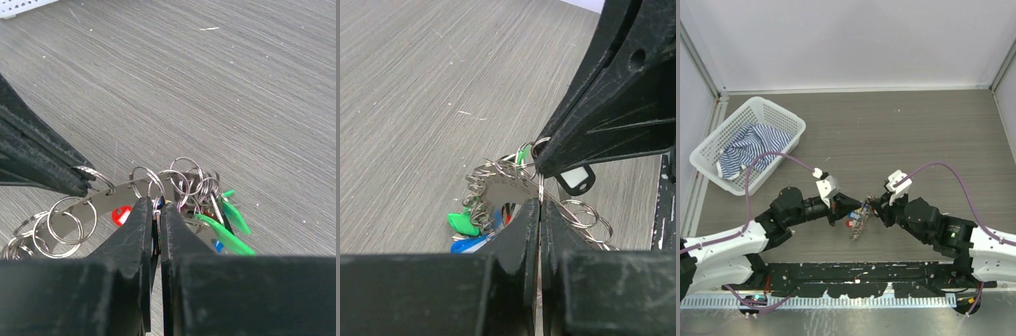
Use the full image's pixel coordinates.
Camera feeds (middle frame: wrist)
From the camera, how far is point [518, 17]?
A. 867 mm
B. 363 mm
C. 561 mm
C. 561 mm
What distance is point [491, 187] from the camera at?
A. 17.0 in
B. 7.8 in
B. 7.8 in
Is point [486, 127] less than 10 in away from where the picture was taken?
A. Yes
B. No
B. No
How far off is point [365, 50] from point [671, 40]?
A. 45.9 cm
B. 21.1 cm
A. 45.9 cm
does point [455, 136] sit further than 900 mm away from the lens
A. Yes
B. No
B. No
